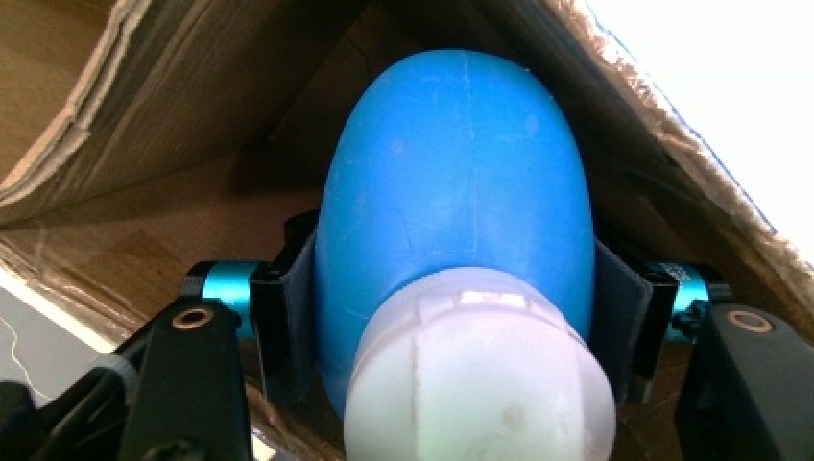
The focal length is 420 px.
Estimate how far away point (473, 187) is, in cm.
7.8
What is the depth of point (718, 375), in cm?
6.4
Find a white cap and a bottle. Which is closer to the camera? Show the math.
White cap: pixel (478, 381), depth ≈ 5.3 cm
Bottle: pixel (454, 252), depth ≈ 7.6 cm
Comparison: 5.3 < 7.6
Closer: white cap
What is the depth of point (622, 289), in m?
0.082
